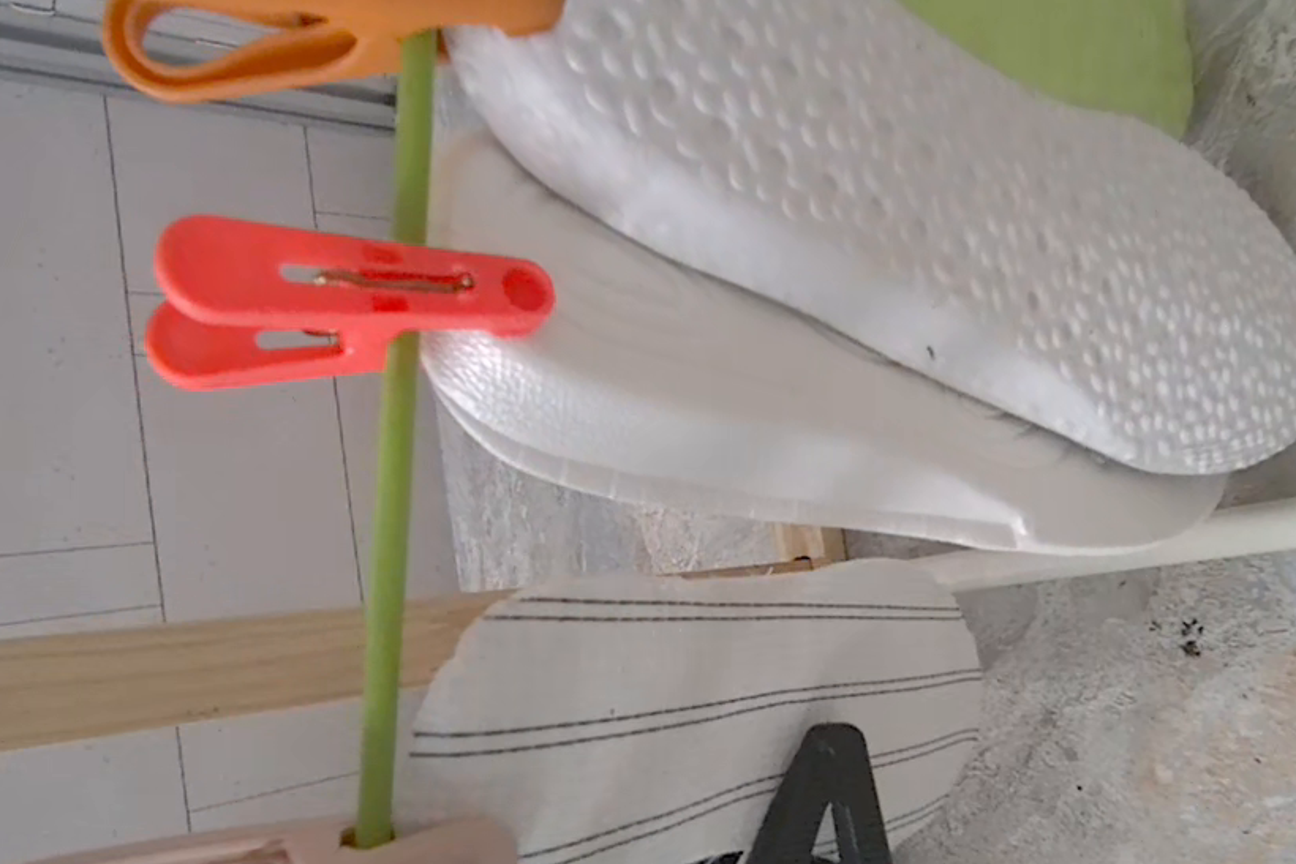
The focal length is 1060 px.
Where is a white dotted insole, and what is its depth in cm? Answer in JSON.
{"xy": [754, 119], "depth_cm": 15.4}
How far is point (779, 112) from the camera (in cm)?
15.7
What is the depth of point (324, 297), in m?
0.122
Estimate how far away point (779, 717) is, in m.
0.220
